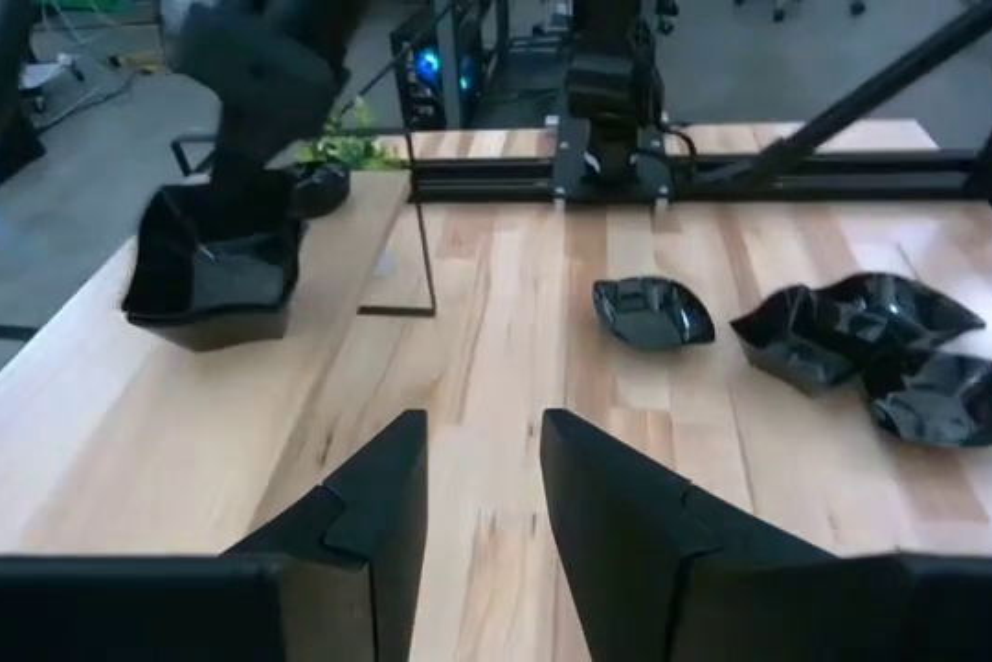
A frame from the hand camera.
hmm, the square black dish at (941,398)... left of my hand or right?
Right.
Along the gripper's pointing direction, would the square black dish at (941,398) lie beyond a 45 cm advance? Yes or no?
No.
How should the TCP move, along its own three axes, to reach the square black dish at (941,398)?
33.0 cm to the right, then 11.8 cm down, then 26.2 cm forward.
